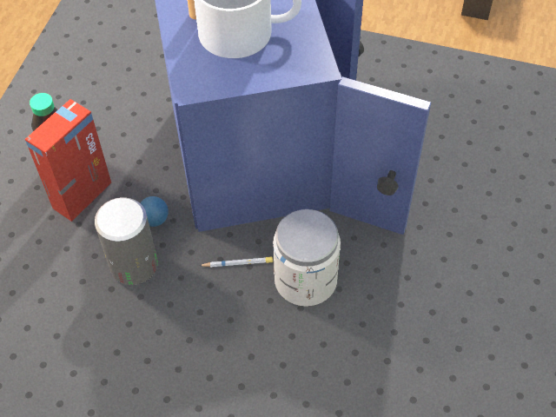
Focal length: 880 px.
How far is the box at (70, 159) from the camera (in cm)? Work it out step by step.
Real size ≈ 9.3 cm
Edge pixels: (38, 173), (101, 147)
Apparent size = √((101 - 38)² + (173 - 147)²) = 68 px
Distance from the camera = focal length · real size / apparent size = 880 · 9.3 / 68 = 120.4 cm
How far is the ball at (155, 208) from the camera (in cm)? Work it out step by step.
Real size ≈ 4.0 cm
Edge pixels: (151, 197), (161, 223)
Apparent size = √((161 - 151)² + (223 - 197)²) = 28 px
Distance from the camera = focal length · real size / apparent size = 880 · 4.0 / 28 = 125.7 cm
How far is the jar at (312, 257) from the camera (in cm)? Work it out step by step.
Real size ≈ 8.1 cm
Edge pixels: (274, 257), (338, 257)
Apparent size = 338 - 274 = 64 px
Distance from the camera = focal length · real size / apparent size = 880 · 8.1 / 64 = 111.4 cm
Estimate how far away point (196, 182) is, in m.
1.151
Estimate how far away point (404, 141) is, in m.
1.075
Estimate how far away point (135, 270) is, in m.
1.168
